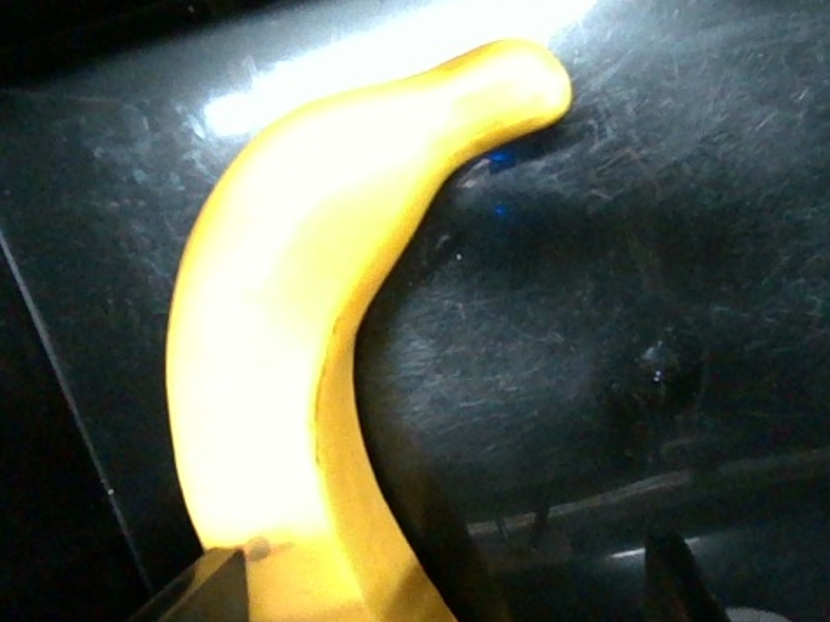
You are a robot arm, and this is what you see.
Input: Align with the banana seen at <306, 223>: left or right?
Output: left
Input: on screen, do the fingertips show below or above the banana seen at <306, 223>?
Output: below
